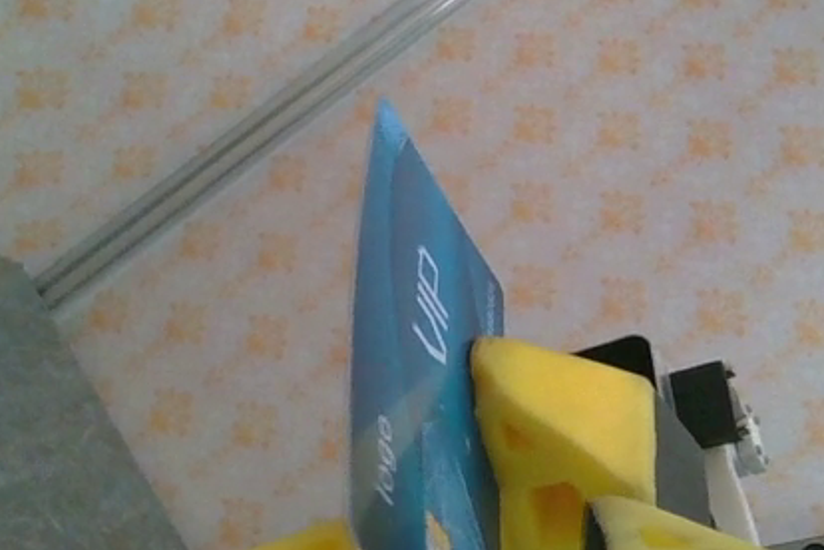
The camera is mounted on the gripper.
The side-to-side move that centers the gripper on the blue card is 11 mm to the left.
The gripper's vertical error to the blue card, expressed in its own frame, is 10 mm up.
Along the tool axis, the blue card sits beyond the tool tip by 43 mm.
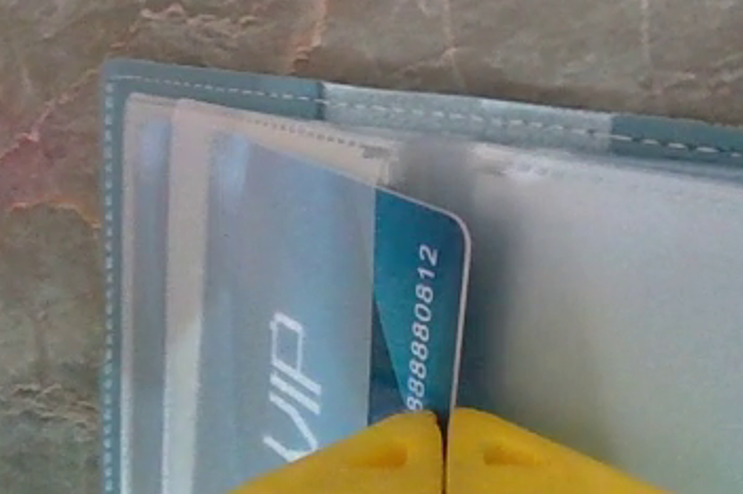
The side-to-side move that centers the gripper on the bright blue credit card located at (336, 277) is 15 mm to the left.
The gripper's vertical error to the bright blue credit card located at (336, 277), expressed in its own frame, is 10 mm up.
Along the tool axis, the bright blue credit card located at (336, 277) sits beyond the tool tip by 20 mm.
